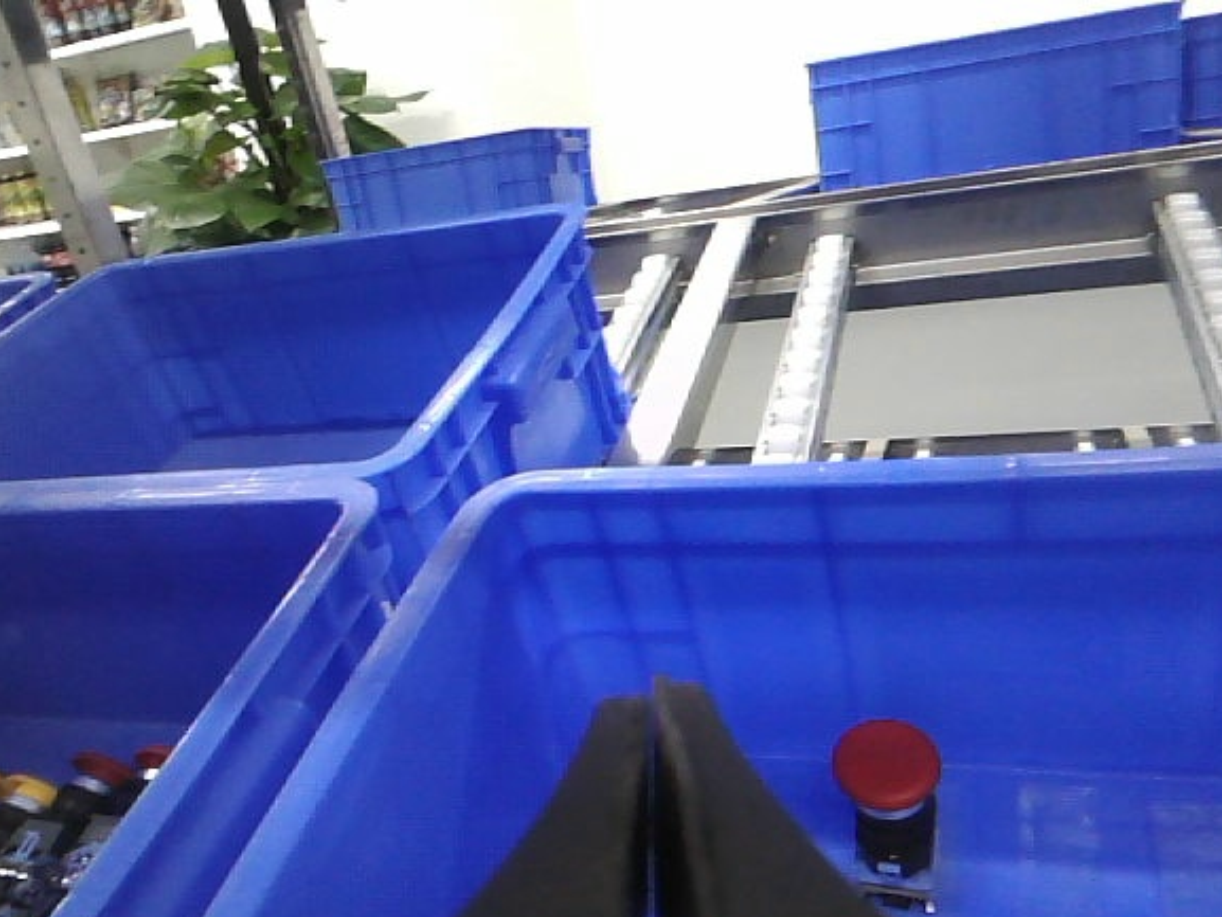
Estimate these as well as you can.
The red button seen at (x=884, y=761) lies at a distance from the blue box seen at (x=1087, y=85) of about 44.8 in.
Edge to edge, the red button seen at (x=884, y=761) spans 1.5 in.
Of the red button seen at (x=884, y=761) and the blue box seen at (x=1087, y=85), the one in front from the camera's view is the red button.
